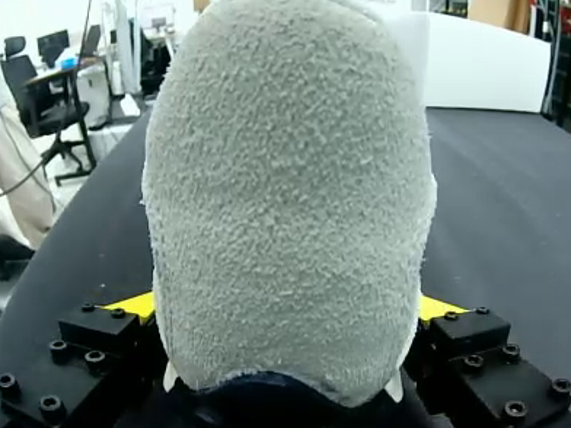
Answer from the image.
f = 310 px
Q1. How far is the surface at [128, 278] to the surface at [468, 284]?
(A) 32 cm
(B) 18 cm
A1. B

Q2. Please report the distance between the lens and the surface at [468, 284].
(A) 14 cm
(B) 7 cm
(C) 55 cm
(D) 28 cm
A2. A

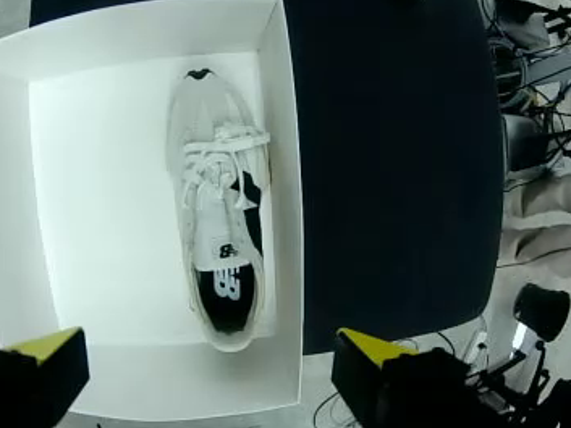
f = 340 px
Q3. How far is the surface at [369, 231] to the surface at [325, 15]?
(A) 18 cm
(B) 8 cm
(C) 29 cm
(D) 12 cm
A3. C

Q4. Please report the distance between the lens and the surface at [325, 15].
(A) 40 cm
(B) 61 cm
A4. A

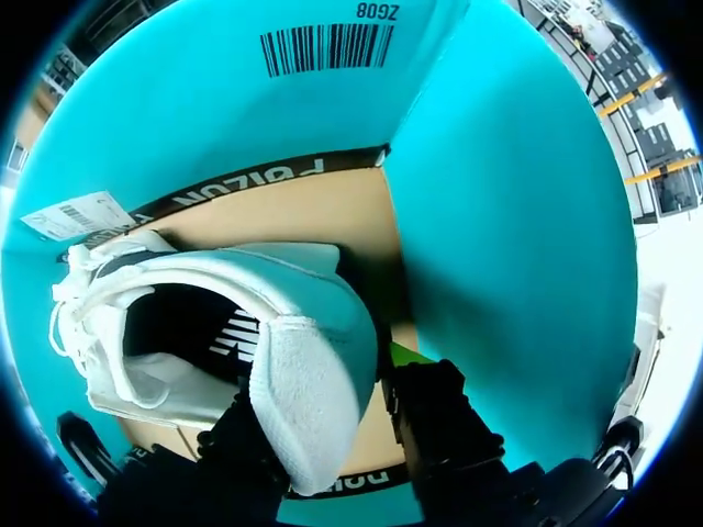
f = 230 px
Q5. How far is the surface at [339, 96] to the surface at [210, 242]?
(A) 7 cm
(B) 3 cm
(C) 14 cm
A5. C

Q6. Please report the distance between the lens and the surface at [210, 242].
(A) 16 cm
(B) 7 cm
(C) 10 cm
A6. A

